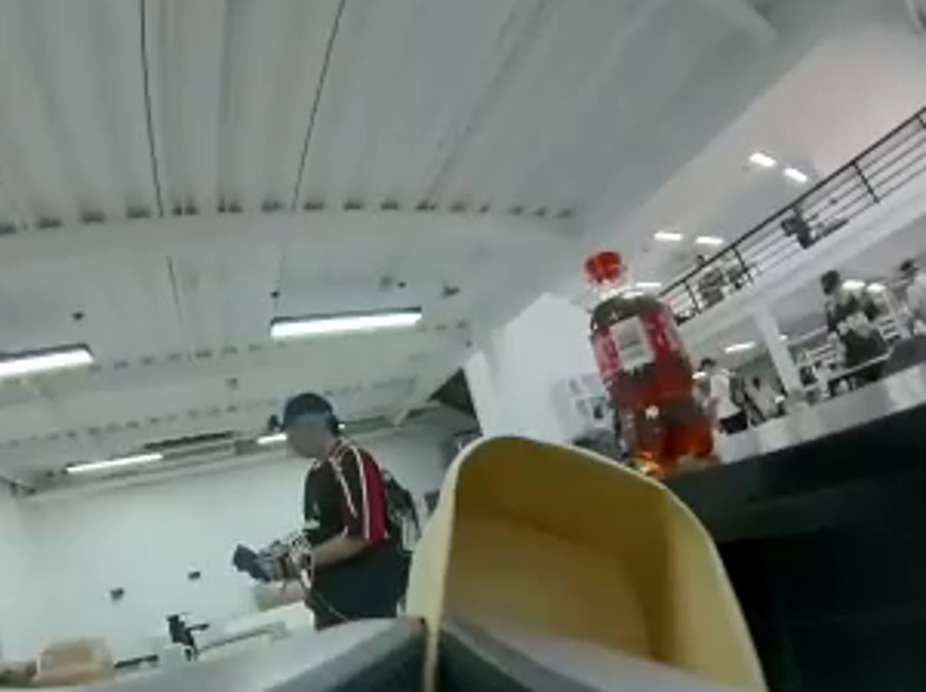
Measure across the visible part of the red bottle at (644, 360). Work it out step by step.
Physical size ≈ 5.9 cm
Opposite edges: (600, 375), (681, 348)
Apparent size = √((681 - 600)² + (375 - 348)²) = 85 px
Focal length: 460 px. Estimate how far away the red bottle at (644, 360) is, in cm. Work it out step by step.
Depth = focal length × physical size / apparent size = 460 × 5.9 / 85 = 31.9 cm
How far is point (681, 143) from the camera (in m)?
2.423
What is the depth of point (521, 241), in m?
3.164
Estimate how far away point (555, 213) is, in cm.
322.1
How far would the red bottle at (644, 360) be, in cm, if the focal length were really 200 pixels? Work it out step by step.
Depth = focal length × physical size / apparent size = 200 × 5.9 / 85 = 13.9 cm
